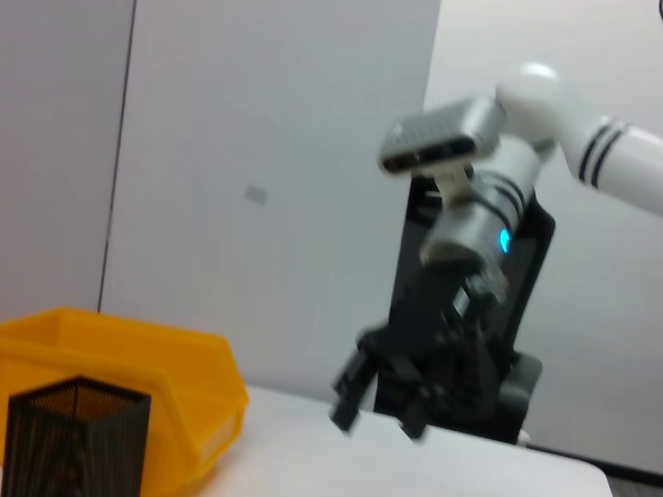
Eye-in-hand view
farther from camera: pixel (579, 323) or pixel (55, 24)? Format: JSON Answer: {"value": "pixel (579, 323)"}
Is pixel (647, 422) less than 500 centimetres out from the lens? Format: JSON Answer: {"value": true}
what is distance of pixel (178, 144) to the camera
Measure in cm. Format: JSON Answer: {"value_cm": 90.4}
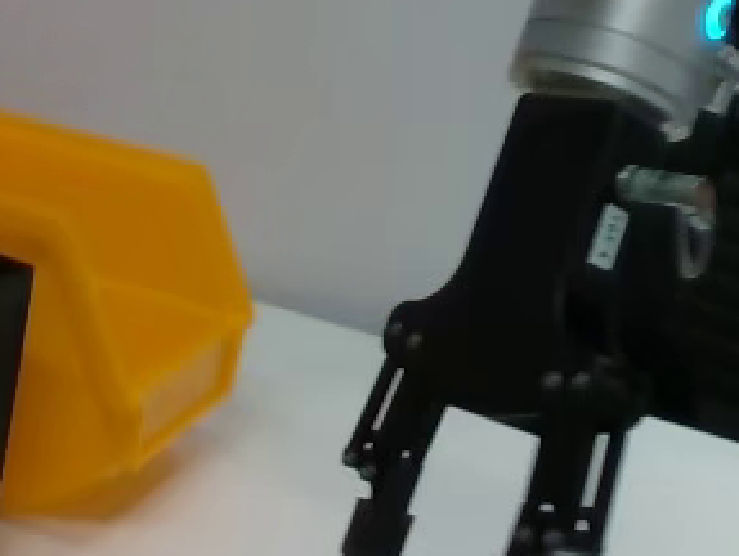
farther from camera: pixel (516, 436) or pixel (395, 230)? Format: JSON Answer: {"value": "pixel (395, 230)"}
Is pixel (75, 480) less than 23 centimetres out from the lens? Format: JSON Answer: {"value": false}
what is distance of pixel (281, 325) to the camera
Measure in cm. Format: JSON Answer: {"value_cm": 87.4}
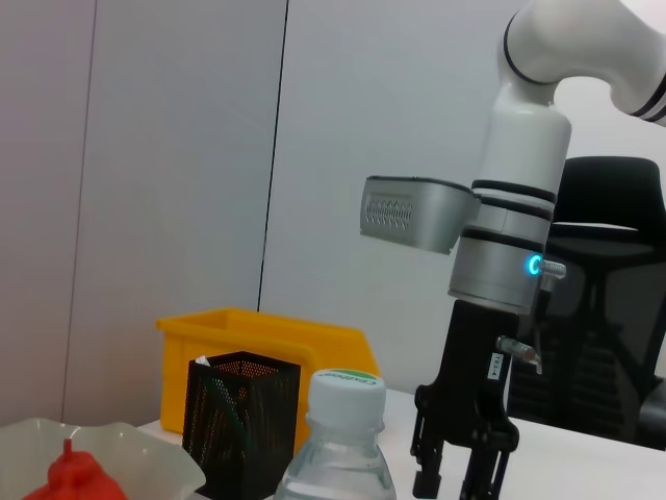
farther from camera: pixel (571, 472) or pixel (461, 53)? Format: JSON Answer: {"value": "pixel (461, 53)"}
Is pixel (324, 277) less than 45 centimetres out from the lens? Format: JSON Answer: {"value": false}
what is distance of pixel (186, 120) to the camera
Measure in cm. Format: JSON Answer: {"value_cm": 78.9}
